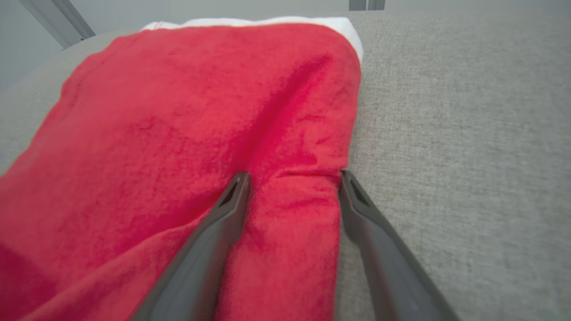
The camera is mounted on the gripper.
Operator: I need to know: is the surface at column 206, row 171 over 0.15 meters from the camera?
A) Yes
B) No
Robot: B
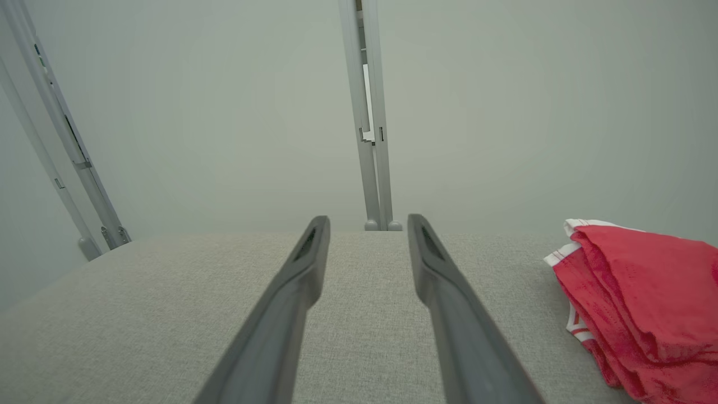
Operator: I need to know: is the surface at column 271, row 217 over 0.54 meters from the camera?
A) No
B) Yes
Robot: B
